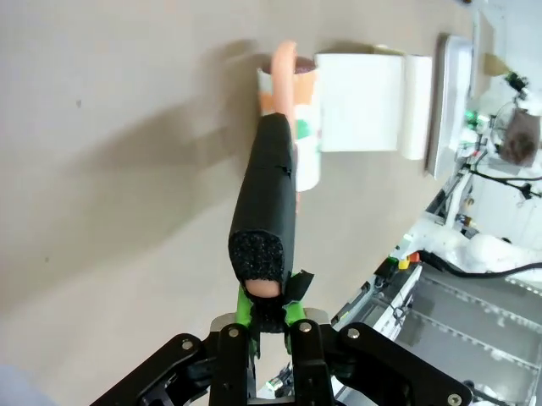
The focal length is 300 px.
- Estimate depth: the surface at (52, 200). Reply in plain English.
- The distance between the lens and the surface at (52, 200) is 14.3 centimeters.
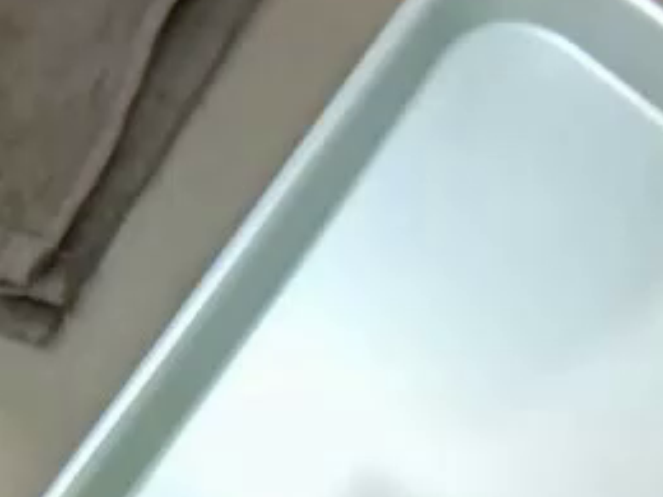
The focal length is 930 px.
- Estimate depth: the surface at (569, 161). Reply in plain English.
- The distance between the lens and the surface at (569, 161) is 27.8 centimeters.
